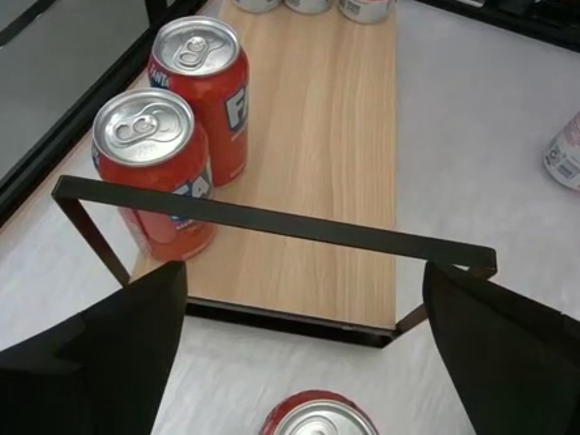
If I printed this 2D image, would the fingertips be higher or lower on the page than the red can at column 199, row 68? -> lower
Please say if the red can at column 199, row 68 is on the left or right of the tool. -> left
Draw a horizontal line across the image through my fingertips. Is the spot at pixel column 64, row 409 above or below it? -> below
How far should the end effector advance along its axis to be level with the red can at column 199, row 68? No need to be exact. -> approximately 0.16 m
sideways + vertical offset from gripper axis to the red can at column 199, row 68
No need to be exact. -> left 0.05 m; up 0.05 m
